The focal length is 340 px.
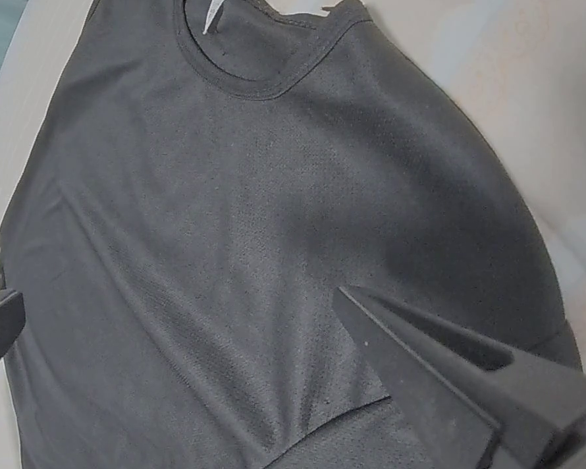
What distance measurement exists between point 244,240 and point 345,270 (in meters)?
0.053

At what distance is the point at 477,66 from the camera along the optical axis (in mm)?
116

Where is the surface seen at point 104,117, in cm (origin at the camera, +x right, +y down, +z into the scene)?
(-16.5, -9.9, 26.0)

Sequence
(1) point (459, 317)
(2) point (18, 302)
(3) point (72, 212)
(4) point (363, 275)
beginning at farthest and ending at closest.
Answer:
(3) point (72, 212)
(4) point (363, 275)
(1) point (459, 317)
(2) point (18, 302)

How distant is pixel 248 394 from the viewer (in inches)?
6.40

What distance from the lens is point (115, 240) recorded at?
240mm

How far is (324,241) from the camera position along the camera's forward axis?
0.146 metres

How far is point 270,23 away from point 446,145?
0.102 meters

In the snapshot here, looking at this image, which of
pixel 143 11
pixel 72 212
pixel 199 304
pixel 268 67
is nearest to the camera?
pixel 268 67

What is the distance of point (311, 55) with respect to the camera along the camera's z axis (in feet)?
0.456

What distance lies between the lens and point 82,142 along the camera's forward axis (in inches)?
11.31

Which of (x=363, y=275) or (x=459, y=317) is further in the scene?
(x=363, y=275)

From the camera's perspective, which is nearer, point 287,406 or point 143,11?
point 287,406

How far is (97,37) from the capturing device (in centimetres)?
26.4

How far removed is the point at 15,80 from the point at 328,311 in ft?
3.232

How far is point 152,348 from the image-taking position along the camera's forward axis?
0.209 m

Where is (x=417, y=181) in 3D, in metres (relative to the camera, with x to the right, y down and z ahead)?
(0.044, -0.017, 0.123)

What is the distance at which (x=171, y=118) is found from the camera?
0.672 ft

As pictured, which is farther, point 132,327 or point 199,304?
point 132,327

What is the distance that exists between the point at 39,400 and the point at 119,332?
0.230m

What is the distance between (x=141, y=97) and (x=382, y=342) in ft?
0.754

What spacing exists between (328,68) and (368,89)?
0.021 m

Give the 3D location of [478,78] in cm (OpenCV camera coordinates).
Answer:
(7.1, -5.0, 11.6)
